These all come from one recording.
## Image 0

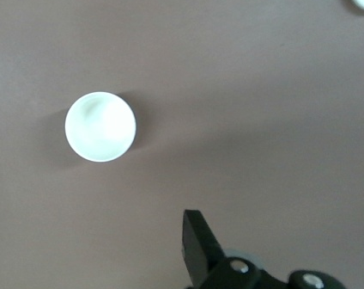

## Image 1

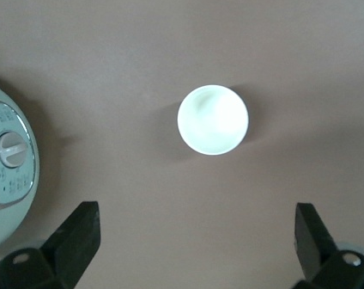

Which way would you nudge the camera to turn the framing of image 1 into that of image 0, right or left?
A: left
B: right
B: right
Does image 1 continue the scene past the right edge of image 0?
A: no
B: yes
A: no
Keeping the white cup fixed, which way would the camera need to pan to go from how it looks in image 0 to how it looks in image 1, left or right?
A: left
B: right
A: left
